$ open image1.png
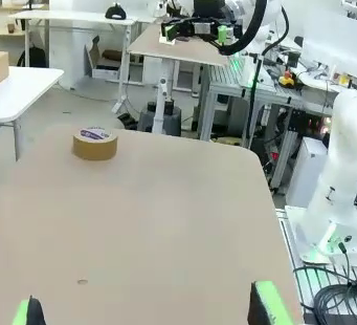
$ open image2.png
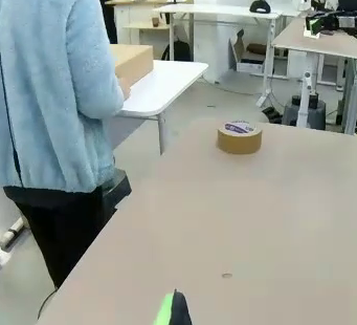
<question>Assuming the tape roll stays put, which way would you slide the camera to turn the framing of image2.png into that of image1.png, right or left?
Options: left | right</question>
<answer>right</answer>
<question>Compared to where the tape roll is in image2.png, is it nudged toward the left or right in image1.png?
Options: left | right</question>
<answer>left</answer>
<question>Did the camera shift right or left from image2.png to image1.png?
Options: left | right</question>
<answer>right</answer>
